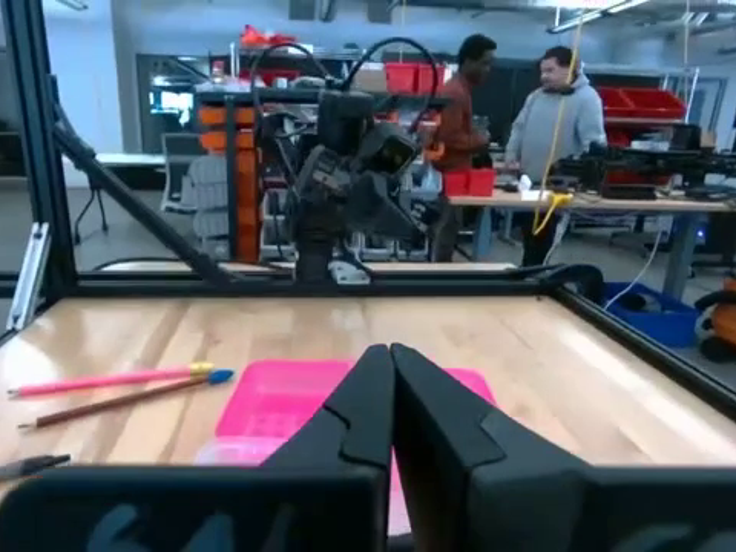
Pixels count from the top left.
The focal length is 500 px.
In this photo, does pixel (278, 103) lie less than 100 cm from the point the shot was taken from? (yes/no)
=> yes
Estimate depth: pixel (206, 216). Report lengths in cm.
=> 262.2 cm.
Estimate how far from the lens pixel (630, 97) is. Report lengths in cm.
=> 374.0 cm, roughly.
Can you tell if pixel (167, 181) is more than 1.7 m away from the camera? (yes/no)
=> yes
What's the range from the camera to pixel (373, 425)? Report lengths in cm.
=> About 6.8 cm from the camera.
